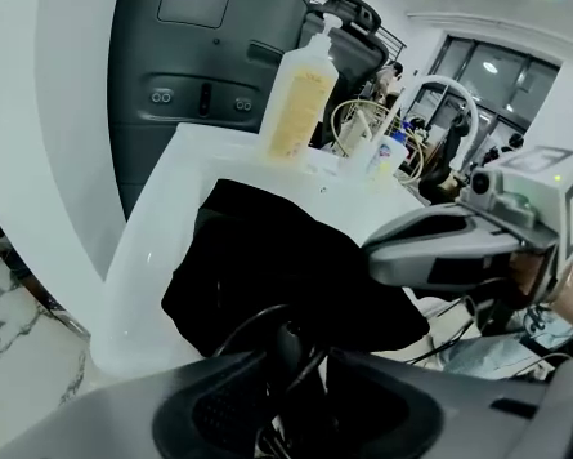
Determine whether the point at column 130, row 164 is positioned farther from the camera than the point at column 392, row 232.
Yep

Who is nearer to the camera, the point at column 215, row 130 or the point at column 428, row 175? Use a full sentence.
Of the point at column 215, row 130 and the point at column 428, row 175, the camera is closer to the point at column 215, row 130.

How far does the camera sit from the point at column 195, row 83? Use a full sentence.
The estimated depth of the point at column 195, row 83 from the camera is 17.3 in.

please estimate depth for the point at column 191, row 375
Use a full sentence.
In this image, the depth of the point at column 191, row 375 is roughly 2.3 in.

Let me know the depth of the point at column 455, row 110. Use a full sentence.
The estimated depth of the point at column 455, row 110 from the camera is 151.7 in.

